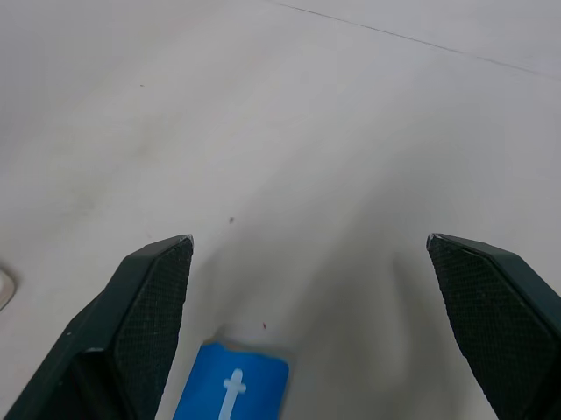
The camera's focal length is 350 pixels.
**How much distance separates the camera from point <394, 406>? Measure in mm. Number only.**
103

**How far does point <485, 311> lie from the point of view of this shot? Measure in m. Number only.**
0.074

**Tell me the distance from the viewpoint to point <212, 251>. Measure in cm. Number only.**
13.8

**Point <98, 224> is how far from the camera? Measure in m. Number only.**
0.145

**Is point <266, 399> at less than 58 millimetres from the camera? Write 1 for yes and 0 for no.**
0

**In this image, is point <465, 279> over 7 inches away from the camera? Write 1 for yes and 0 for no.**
0

